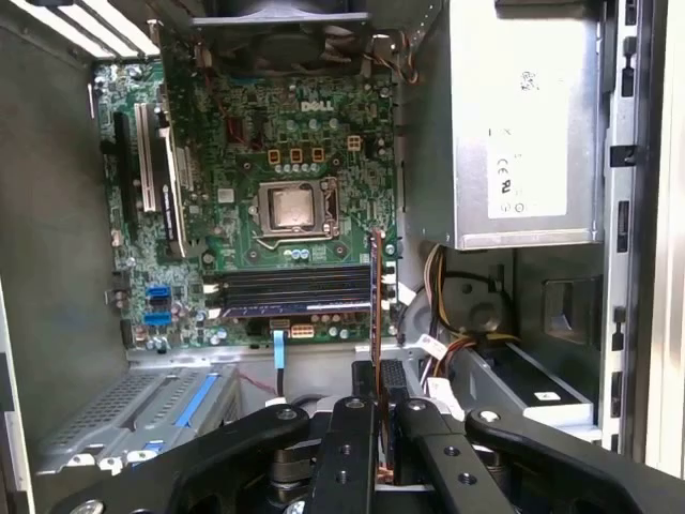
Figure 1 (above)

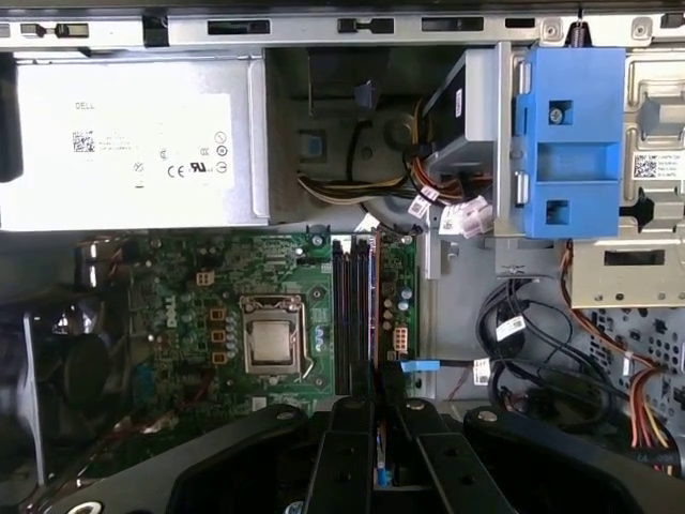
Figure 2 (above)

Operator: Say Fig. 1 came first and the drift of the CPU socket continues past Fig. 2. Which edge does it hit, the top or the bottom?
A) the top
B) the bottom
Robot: B
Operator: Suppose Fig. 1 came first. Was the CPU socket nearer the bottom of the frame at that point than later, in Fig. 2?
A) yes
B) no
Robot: B
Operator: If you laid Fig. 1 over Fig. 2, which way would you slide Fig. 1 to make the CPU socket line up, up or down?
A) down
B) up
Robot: A
